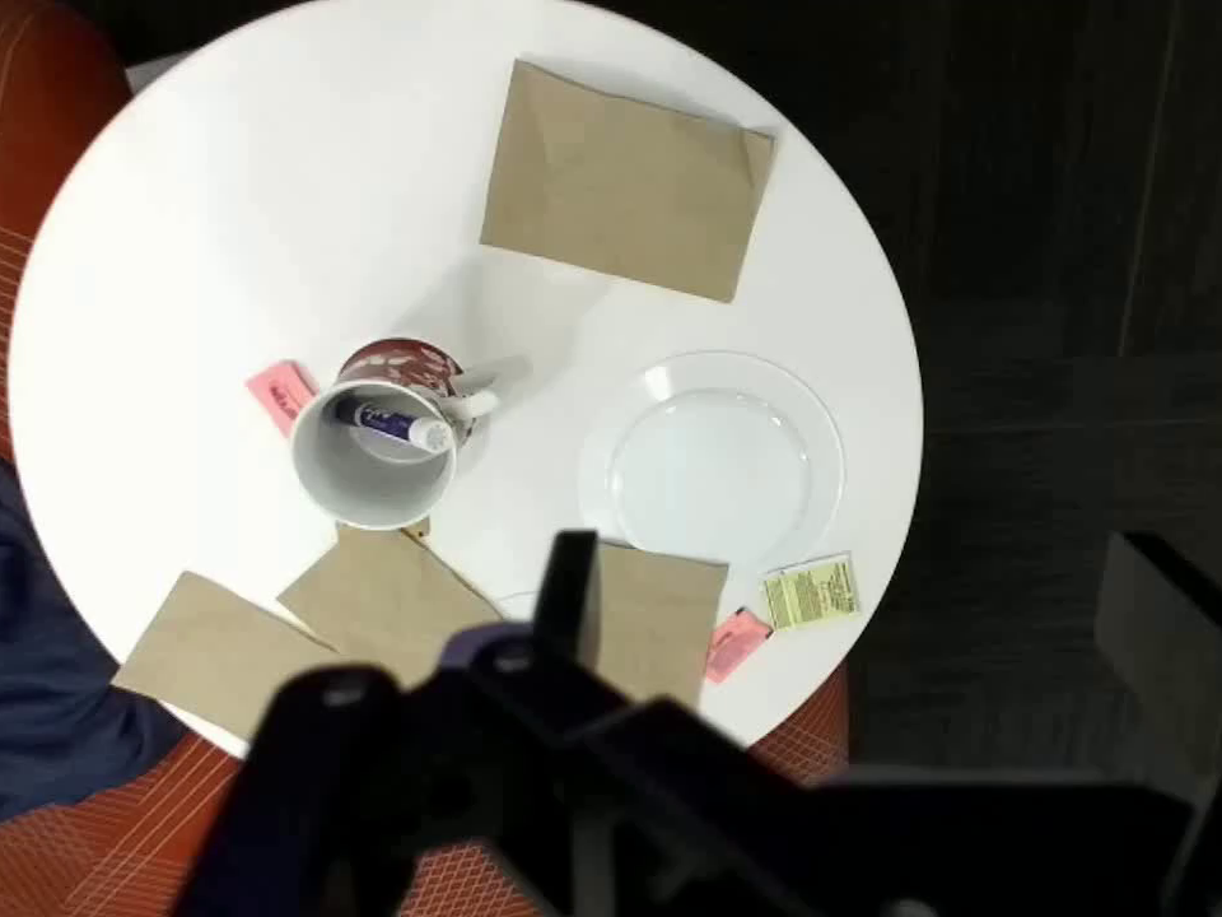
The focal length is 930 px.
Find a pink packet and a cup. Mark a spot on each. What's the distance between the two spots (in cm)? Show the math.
Pink packet: pixel (742, 632), depth ≈ 72.8 cm
Cup: pixel (374, 479), depth ≈ 59.0 cm
Gap across the image ≈ 27.1 cm
Depth gap = 72.8 - 59.0 = 13.8 cm
Straight-line distance = sqrt(gap across the image^2 + depth gap^2) = sqrt(27.1^2 + 13.8^2) = 30.4 cm
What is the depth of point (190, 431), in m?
0.614
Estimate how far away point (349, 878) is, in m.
0.083
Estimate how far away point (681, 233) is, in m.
0.598
